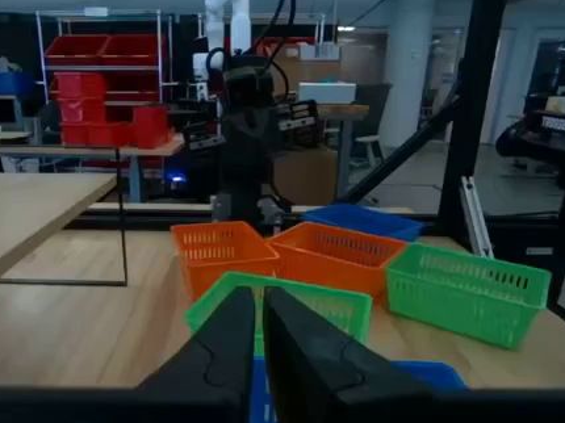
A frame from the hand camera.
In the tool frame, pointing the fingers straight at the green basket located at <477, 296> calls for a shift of 25 cm right and 16 cm down.
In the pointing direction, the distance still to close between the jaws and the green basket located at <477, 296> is 30 cm.
